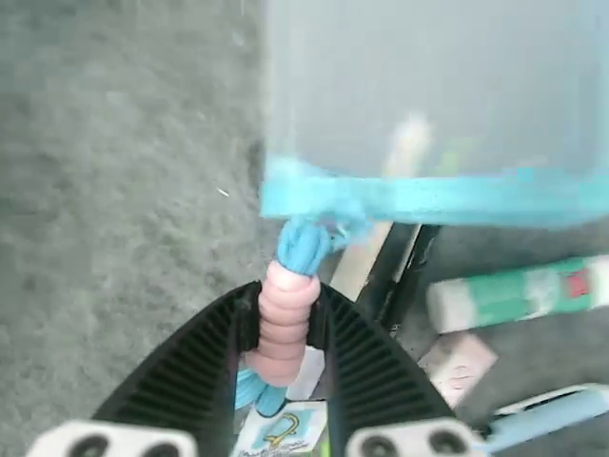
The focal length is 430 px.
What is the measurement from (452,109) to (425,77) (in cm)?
1.5

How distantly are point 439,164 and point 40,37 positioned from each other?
141 millimetres

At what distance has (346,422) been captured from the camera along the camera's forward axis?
83 mm

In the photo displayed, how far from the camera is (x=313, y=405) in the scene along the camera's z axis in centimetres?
16.6

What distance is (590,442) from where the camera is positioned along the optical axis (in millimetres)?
184

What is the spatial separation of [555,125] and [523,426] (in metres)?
0.121

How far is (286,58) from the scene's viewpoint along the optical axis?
14.5 centimetres

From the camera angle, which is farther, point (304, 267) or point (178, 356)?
point (304, 267)

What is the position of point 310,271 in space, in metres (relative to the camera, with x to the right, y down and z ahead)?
(-0.001, 0.012, 0.125)

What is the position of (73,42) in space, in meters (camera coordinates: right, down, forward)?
(-0.079, -0.061, 0.141)

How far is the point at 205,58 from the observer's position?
0.144 metres

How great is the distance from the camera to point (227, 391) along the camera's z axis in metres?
0.094

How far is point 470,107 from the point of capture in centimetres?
15.2

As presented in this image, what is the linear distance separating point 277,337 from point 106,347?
3.16 inches

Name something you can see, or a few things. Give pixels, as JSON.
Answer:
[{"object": "teal cord", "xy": [303, 243]}]

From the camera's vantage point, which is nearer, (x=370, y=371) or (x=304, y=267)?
(x=370, y=371)

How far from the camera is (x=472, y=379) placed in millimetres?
159

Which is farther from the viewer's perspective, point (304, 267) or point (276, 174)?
point (276, 174)
